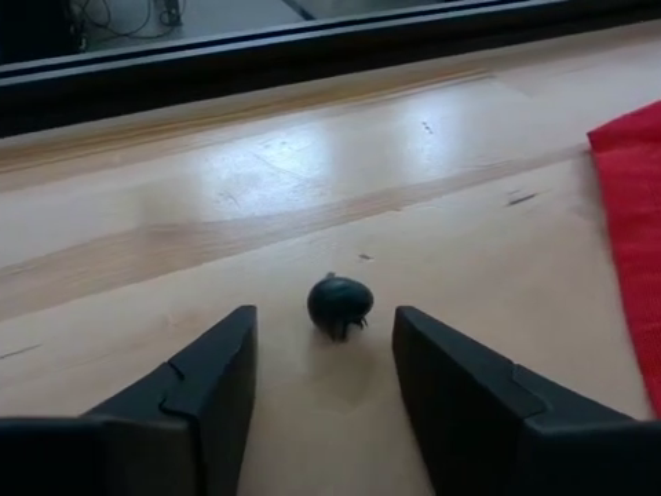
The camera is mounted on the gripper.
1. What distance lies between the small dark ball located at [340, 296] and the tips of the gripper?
The fingertips are 9 mm from the small dark ball located at [340, 296].
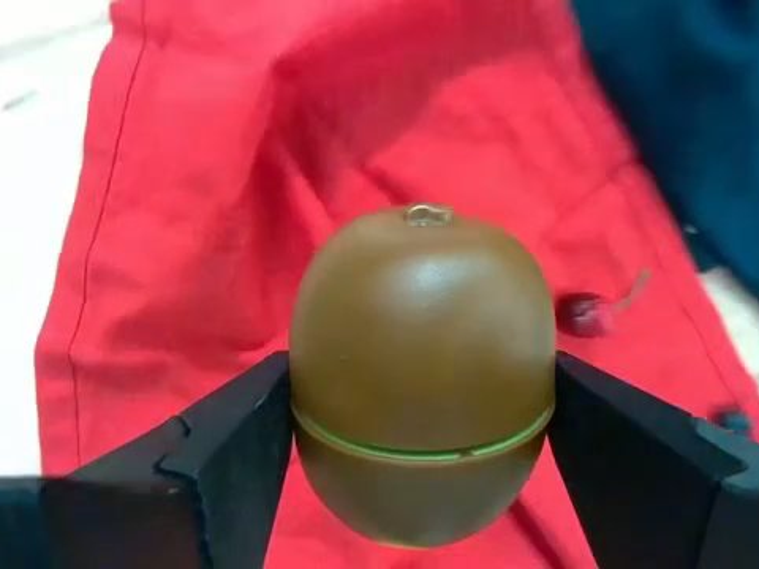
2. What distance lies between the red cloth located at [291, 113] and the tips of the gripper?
The fingertips are 119 mm from the red cloth located at [291, 113].
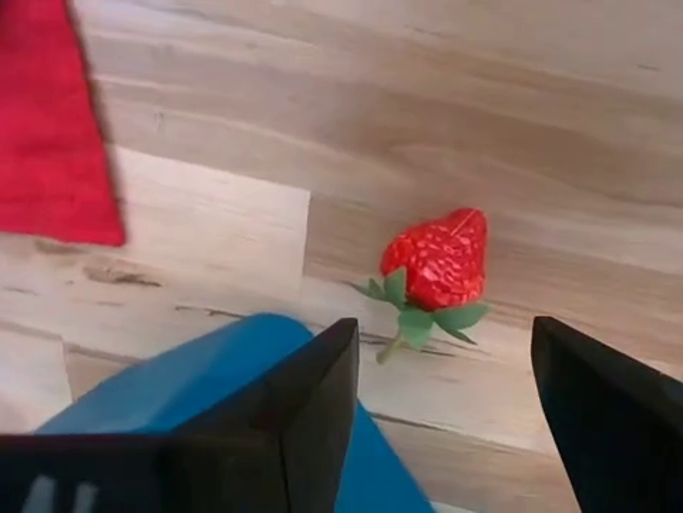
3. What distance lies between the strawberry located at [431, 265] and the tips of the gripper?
The fingertips are 26 mm from the strawberry located at [431, 265].
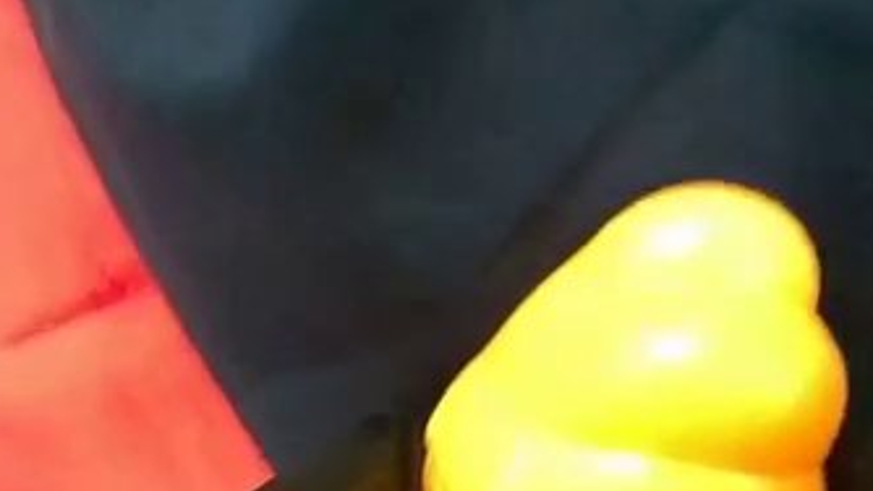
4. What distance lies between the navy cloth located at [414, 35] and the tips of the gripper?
The fingertips are 55 mm from the navy cloth located at [414, 35].
